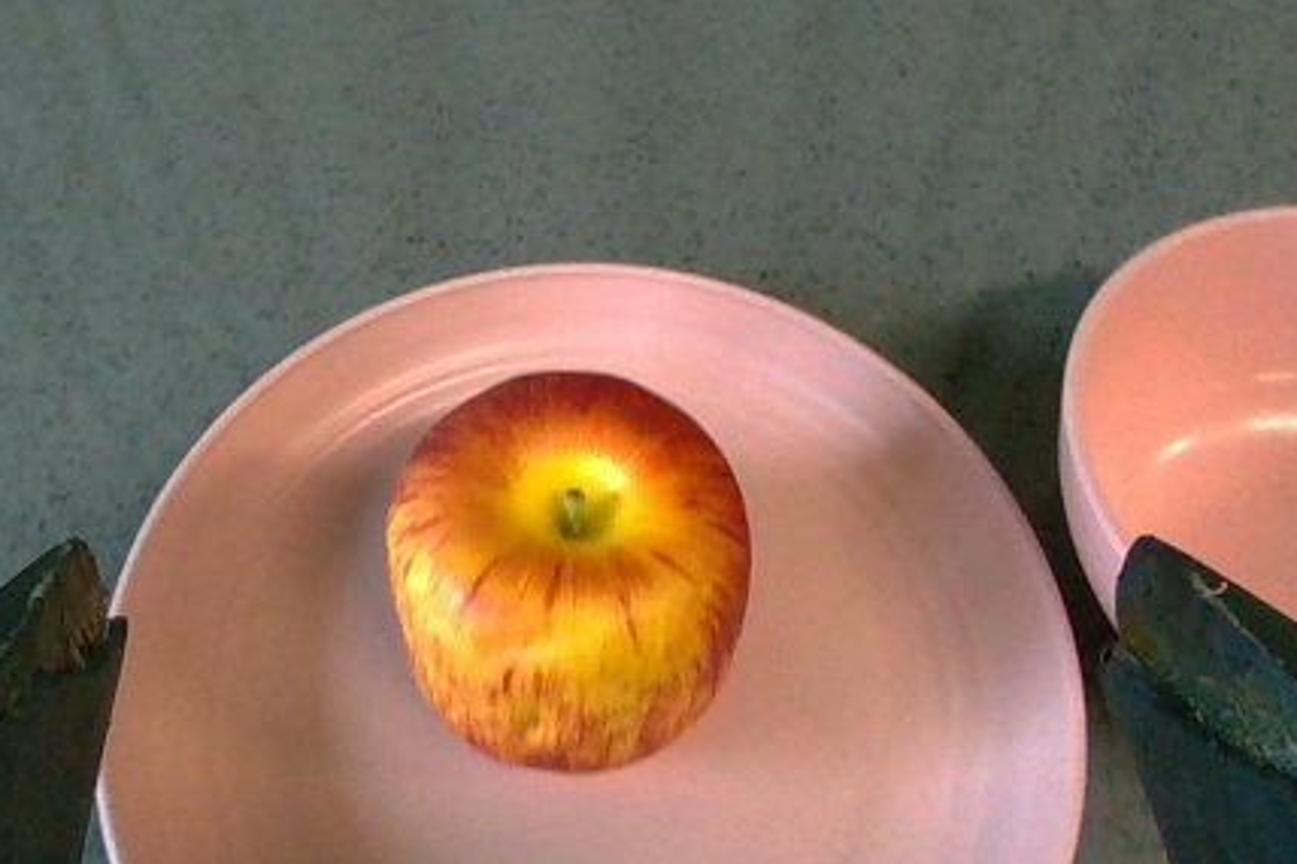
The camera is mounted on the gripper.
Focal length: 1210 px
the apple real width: 0.064 m
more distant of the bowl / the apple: the bowl
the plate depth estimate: 0.234 m
